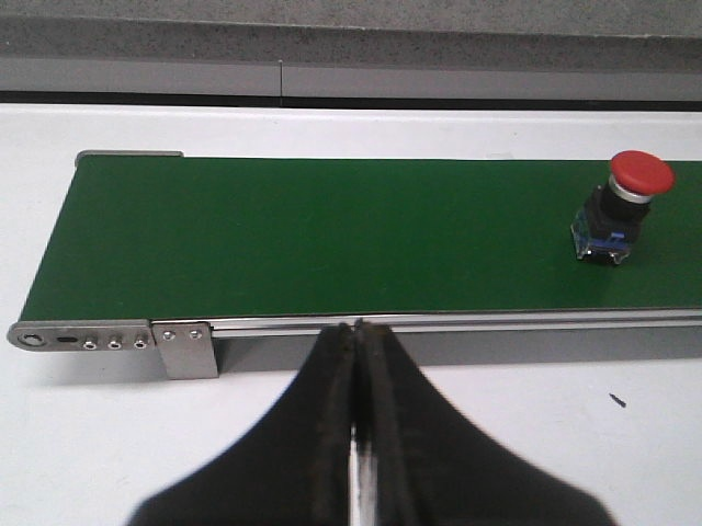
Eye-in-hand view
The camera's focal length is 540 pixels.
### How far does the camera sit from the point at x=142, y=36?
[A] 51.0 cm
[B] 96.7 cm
A

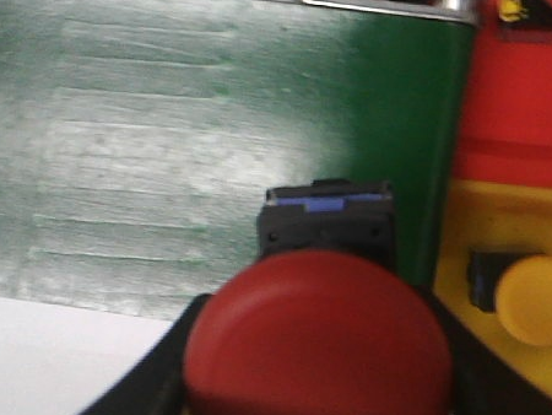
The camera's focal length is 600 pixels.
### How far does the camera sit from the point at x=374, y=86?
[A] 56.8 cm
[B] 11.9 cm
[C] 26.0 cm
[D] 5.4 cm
C

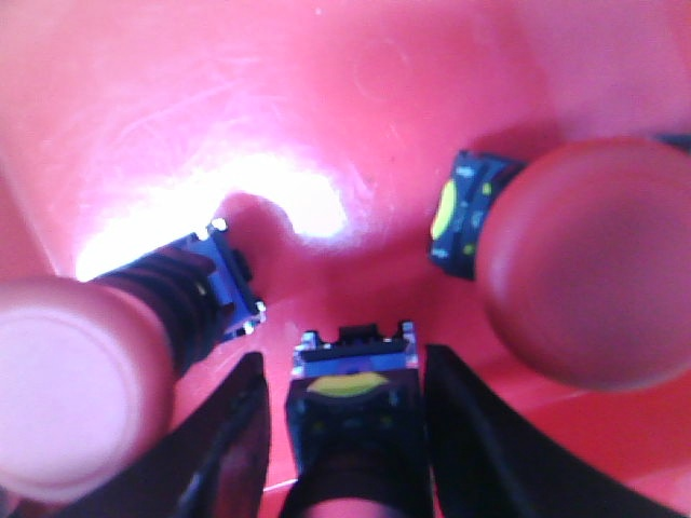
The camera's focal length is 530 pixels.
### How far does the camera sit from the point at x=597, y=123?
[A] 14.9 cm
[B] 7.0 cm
A

